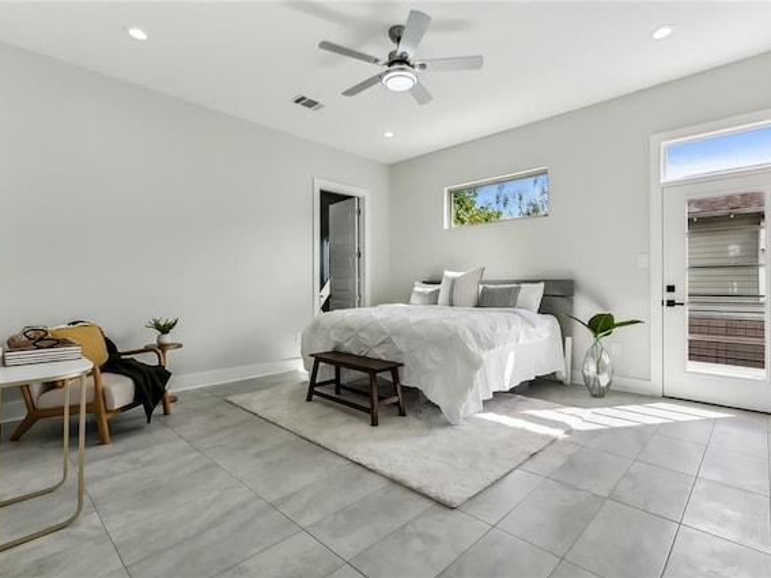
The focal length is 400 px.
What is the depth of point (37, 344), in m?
1.836
